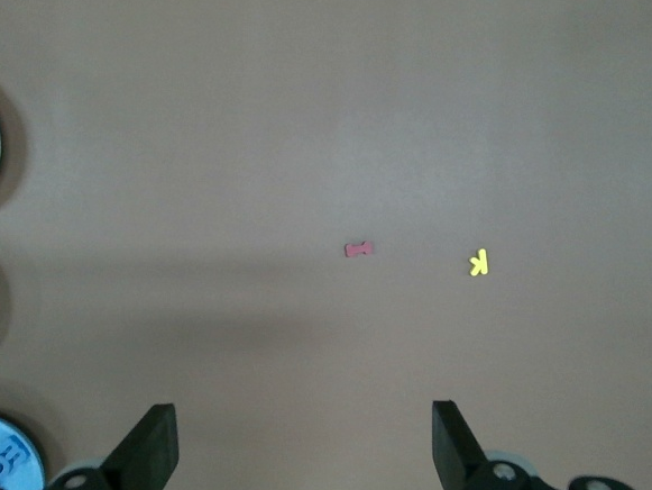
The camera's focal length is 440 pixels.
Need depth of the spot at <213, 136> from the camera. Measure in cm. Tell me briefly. It's 55.5 centimeters away.
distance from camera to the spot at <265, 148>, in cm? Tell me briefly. Depth: 55.6 centimeters.
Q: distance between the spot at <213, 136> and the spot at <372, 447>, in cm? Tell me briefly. I'd say 46.3 centimeters.
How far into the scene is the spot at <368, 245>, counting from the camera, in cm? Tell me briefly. 56.4 centimeters, roughly.
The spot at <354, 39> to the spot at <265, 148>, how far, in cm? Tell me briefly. About 17.6 centimeters.
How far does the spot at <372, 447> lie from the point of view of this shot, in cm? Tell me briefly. That's 58.6 centimeters.
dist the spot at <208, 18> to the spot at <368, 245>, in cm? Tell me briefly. Approximately 34.8 centimeters.
